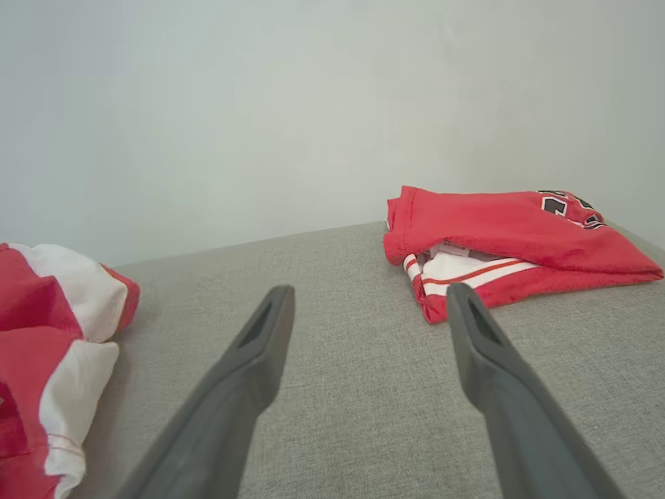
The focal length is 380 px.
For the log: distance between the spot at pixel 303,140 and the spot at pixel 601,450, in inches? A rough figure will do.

20in

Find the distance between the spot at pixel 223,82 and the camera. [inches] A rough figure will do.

21in

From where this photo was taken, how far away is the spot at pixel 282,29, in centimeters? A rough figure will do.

51cm

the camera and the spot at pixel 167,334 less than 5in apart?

No

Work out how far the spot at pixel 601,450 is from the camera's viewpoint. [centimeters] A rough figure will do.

16cm

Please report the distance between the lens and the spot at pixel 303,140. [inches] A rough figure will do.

22in

